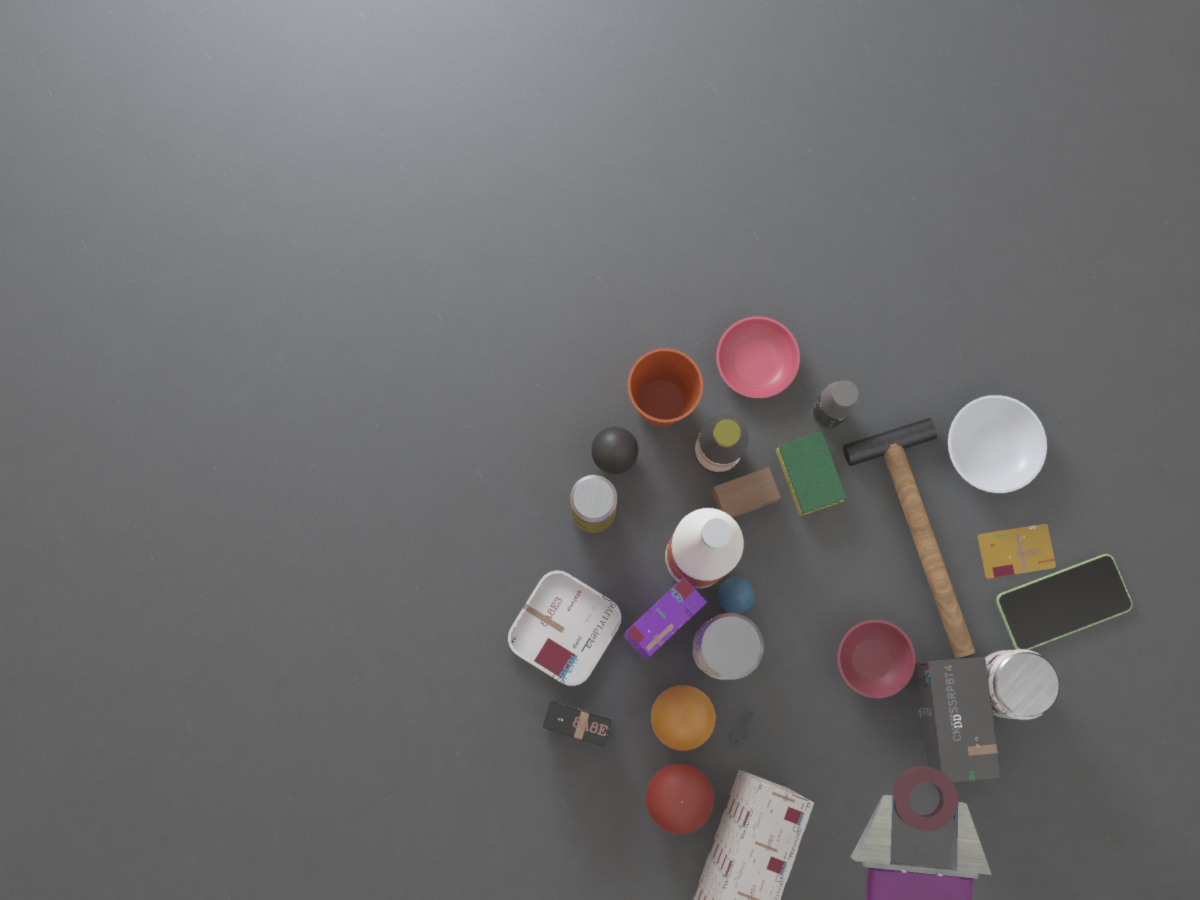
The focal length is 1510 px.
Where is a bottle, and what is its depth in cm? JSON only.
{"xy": [704, 547], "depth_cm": 155.3}
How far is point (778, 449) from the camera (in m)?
1.810
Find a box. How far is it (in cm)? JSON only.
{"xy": [664, 618], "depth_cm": 162.2}
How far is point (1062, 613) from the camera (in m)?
1.797
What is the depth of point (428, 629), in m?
1.800
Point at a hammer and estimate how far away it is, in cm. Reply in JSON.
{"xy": [917, 518], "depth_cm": 179.6}
